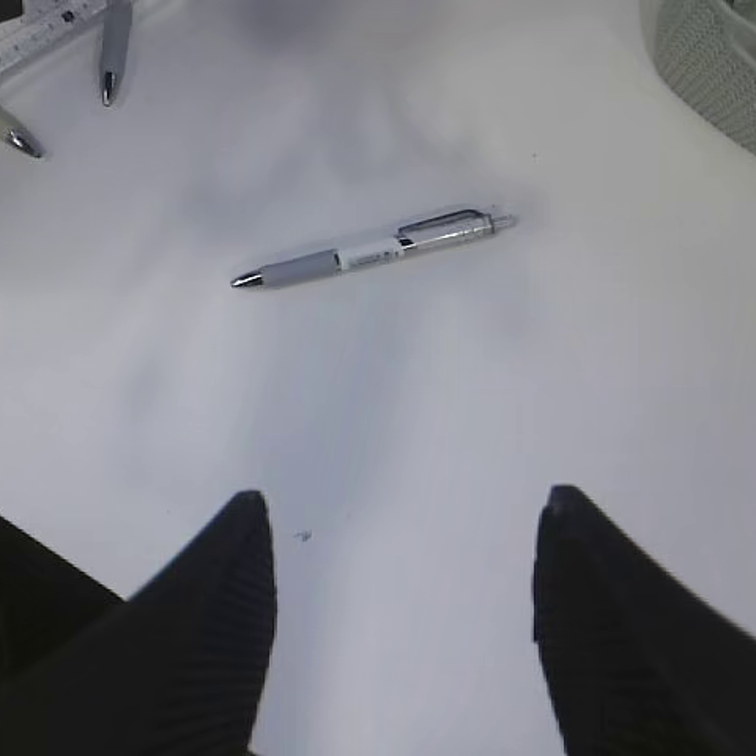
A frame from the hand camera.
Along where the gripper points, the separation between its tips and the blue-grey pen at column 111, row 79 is 12.6 inches.
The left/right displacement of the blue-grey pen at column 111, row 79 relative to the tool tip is 5.6 inches left.
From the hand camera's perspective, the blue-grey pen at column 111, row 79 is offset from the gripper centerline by 1.3 inches up.
